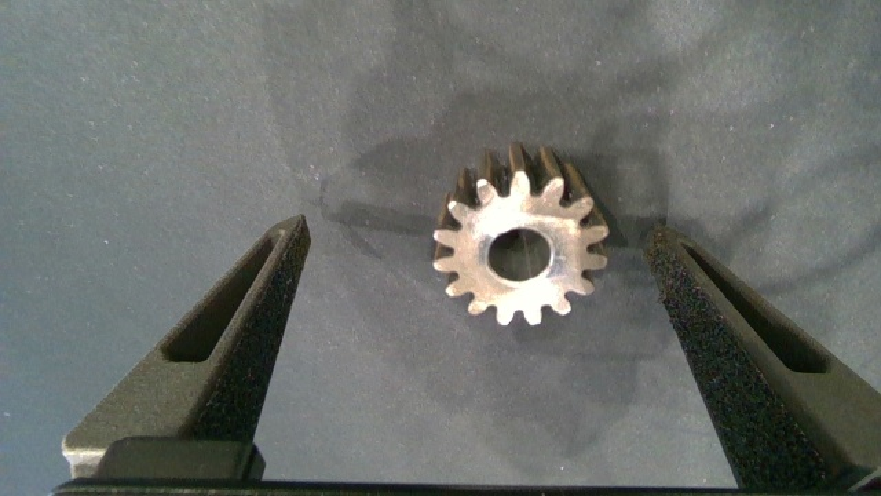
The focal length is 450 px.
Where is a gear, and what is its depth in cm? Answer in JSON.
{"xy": [518, 241], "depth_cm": 12.0}
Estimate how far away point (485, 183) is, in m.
0.103
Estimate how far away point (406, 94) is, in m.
0.118
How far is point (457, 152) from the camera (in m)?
0.124
